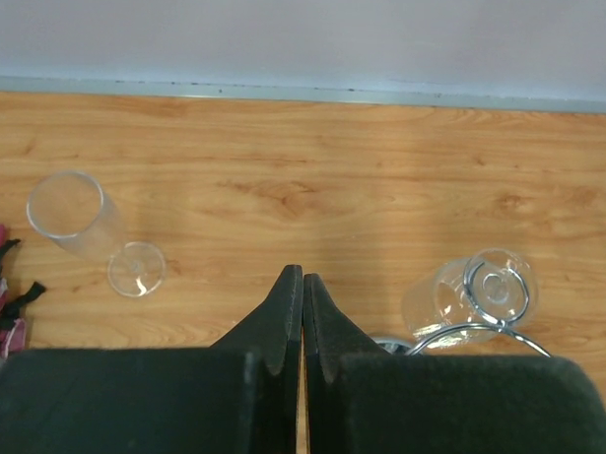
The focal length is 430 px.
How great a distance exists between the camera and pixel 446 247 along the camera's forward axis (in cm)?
55.9

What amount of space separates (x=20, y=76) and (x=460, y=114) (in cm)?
62.9

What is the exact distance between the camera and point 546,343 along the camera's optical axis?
531mm

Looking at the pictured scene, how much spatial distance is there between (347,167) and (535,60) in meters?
0.307

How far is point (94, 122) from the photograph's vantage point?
562 millimetres

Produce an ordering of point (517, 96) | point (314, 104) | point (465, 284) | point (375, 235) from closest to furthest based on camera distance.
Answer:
point (465, 284) → point (375, 235) → point (314, 104) → point (517, 96)

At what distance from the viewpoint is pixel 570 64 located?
60.3cm

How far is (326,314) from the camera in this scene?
10.3 cm

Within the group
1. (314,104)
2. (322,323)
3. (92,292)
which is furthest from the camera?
(314,104)

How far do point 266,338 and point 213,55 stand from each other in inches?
21.70

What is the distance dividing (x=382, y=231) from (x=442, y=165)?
0.452ft

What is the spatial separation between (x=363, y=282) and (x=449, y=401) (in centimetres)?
50.7

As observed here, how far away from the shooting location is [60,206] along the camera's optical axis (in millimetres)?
335

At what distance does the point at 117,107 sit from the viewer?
0.572m

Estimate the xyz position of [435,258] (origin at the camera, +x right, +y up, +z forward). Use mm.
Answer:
(172, -41, 552)

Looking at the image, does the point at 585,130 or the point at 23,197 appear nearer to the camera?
the point at 23,197

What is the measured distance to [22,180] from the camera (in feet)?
1.724

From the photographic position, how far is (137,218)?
52.6cm

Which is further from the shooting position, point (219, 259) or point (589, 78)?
point (589, 78)

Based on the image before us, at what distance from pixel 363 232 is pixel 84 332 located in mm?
351

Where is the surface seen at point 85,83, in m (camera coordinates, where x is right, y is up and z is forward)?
(-0.303, 0.200, 0.587)

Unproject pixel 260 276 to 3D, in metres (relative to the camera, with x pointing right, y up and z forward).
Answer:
(-0.052, -0.060, 0.520)

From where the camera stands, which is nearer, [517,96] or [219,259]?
[219,259]
